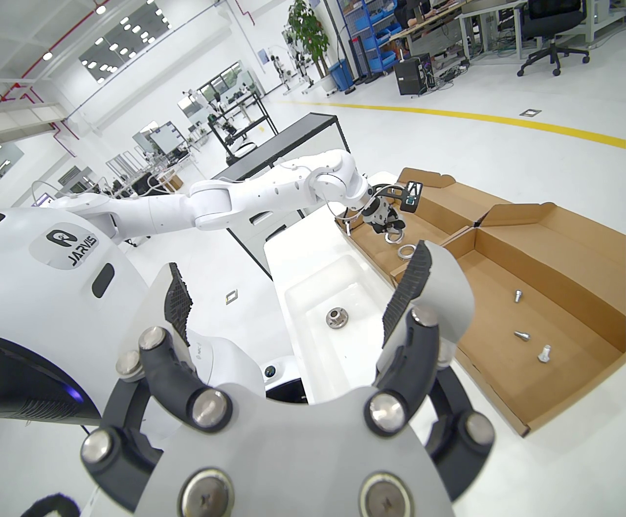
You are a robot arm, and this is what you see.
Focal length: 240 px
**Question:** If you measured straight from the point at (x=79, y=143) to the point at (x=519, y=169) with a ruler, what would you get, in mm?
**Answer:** 8065 millimetres

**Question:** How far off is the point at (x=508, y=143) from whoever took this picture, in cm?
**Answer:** 175.1 centimetres

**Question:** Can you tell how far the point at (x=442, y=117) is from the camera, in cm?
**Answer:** 251.0 centimetres

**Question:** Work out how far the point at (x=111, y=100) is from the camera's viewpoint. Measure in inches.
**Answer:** 199.4 inches

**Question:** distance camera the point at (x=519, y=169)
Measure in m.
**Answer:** 1.534 metres

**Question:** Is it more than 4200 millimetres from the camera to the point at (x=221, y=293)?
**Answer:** no

